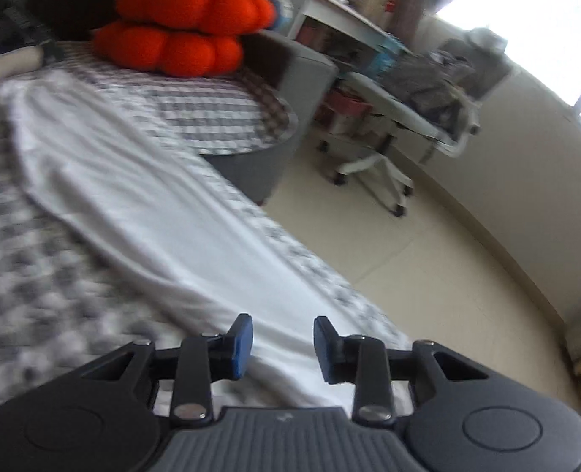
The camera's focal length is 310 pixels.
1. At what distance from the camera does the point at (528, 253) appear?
around 1557 millimeters
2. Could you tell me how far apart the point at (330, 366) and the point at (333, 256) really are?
around 948 millimeters
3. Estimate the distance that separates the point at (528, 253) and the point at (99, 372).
around 2150 millimeters
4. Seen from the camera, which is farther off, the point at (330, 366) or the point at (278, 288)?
the point at (278, 288)
